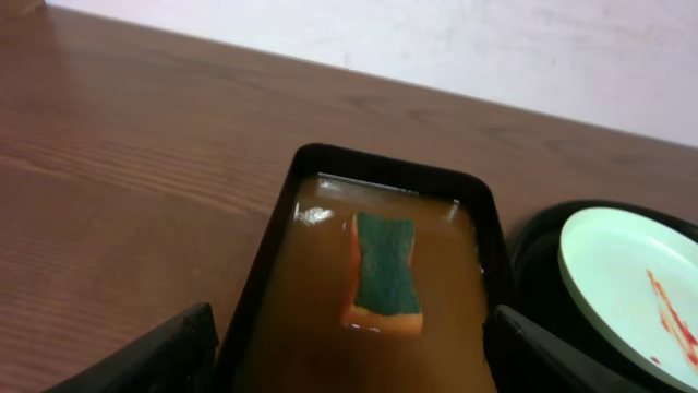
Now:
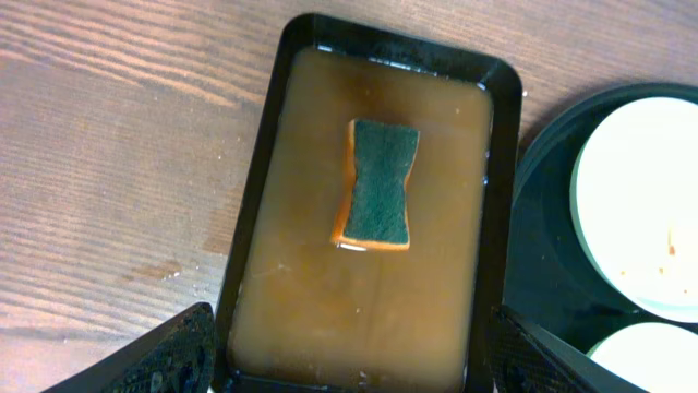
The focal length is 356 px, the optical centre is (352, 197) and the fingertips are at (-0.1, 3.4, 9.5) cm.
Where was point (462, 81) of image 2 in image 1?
[441, 198]
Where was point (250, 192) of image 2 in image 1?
[256, 274]
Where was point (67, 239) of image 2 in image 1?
[41, 324]
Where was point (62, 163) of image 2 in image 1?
[68, 252]
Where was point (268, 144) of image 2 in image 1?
[277, 236]
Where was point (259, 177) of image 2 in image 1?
[266, 260]
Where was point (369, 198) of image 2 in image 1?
[376, 272]
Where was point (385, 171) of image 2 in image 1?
[388, 252]
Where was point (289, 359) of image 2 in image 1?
out of view
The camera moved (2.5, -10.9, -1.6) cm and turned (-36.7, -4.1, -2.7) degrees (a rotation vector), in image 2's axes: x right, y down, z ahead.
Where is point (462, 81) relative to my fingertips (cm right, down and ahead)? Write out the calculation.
Match in image 1: (441, 198)
Lens distortion: small
Corrected for the turn = (441, 198) rotated by (36.7, 4.1, 2.7) degrees = (501, -63)
Parallax in y = -63 - 81 = -144 px
Pixels from centre = -63 - 197 = -260 px
Depth = (focal length × move down - pixels from centre × move ahead) / parallax = (356 × (-10.9) - (-260) × (-1.6)) / (-144) = (-3880.4 - 416) / (-144) = -4296.4 / (-144) = 29.8 cm
Right of the camera = (x - centre x) × depth / focal length = (462 - 352) × 29.8 / 356 = 9.2 cm
Down from the camera = (y - centre y) × depth / focal length = (81 - 197) × 29.8 / 356 = -9.7 cm
From the fingertips = (right, down, depth) - fingertips = (9.2, -9.7, 29.8) - (-0.1, 3.4, 9.5) = (9.3, -13.1, 20.3) cm
Between the fingers? no
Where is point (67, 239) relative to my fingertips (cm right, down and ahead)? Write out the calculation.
Match in image 1: (41, 324)
Lens distortion: small
Corrected for the turn = (41, 324) rotated by (36.7, 4.1, 2.7) degrees = (84, 73)
Parallax in y = 73 - 239 = -166 px
Pixels from centre = 73 - 197 = -124 px
Depth = (focal length × move down - pixels from centre × move ahead) / parallax = (356 × (-10.9) - (-124) × (-1.6)) / (-166) = (-3880.4 - 198.4) / (-166) = -4078.8 / (-166) = 24.6 cm
Right of the camera ≈ -20.0 cm
Down from the camera ≈ 3.0 cm
From the fingertips = (right, down, depth) - fingertips = (-20.0, 3.0, 24.6) - (-0.1, 3.4, 9.5) = (-19.9, -0.4, 15.1) cm
Between the fingers? no
